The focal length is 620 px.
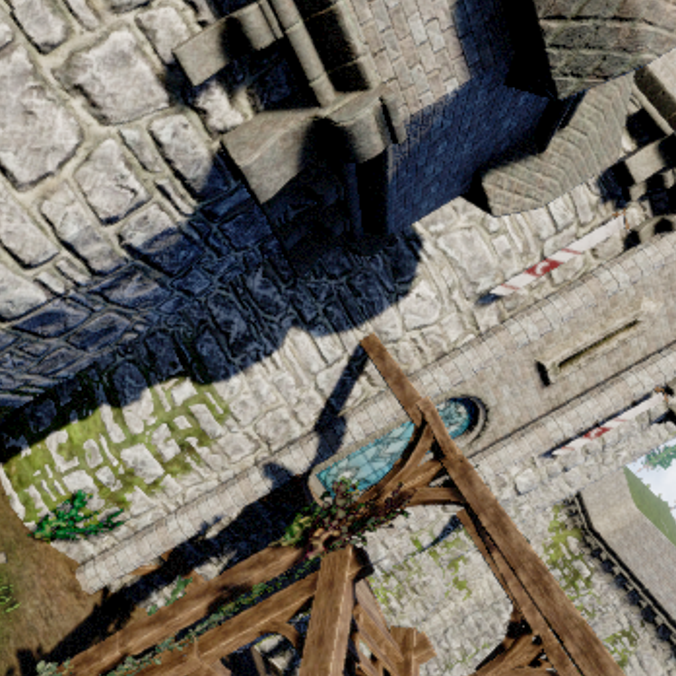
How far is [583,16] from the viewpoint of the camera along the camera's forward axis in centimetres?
496

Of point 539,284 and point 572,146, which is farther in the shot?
point 539,284

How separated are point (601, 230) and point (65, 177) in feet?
33.1

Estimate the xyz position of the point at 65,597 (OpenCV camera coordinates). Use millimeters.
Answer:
(-5366, 5055, 11754)

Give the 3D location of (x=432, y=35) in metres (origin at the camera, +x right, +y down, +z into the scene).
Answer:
(0.75, -2.52, 5.21)

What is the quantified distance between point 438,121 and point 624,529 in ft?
118

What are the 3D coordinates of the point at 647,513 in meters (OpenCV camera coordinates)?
(35.09, 20.13, 77.08)

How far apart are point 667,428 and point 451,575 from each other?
18649 mm

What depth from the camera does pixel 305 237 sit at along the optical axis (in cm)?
828

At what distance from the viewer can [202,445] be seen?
480 inches

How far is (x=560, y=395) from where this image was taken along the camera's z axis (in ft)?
47.3

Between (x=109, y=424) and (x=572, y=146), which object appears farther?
(x=109, y=424)

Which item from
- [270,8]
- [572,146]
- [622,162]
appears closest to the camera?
[270,8]

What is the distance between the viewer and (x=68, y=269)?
573cm

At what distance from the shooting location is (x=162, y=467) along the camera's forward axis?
1214 centimetres

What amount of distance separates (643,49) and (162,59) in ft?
12.6

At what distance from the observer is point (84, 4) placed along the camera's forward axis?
463 centimetres

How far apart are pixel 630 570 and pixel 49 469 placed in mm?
32365

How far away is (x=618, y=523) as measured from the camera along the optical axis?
121 ft

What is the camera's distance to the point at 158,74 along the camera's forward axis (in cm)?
505

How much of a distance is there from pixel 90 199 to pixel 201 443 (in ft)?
24.9

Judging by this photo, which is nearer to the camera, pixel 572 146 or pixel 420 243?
pixel 572 146

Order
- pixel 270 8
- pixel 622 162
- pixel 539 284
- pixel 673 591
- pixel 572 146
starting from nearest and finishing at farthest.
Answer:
pixel 270 8 → pixel 572 146 → pixel 622 162 → pixel 539 284 → pixel 673 591
